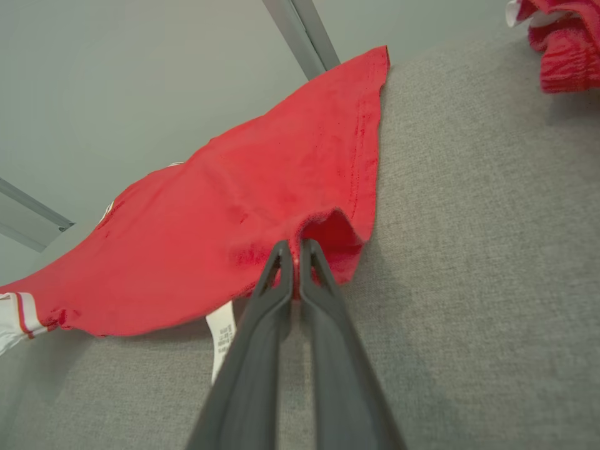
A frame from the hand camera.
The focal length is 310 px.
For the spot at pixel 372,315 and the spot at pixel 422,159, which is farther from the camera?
The spot at pixel 422,159
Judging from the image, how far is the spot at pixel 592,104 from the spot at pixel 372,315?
14.7 centimeters
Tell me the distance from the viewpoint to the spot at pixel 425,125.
19.7 centimeters
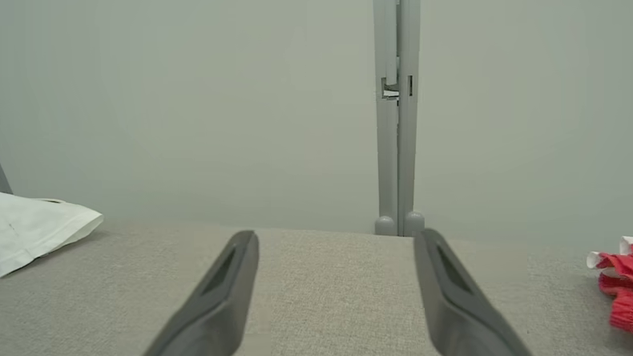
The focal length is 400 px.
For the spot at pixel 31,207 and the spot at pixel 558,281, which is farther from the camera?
The spot at pixel 31,207
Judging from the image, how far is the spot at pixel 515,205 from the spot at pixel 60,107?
94.2 centimeters
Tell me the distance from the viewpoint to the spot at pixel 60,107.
85.3 centimeters
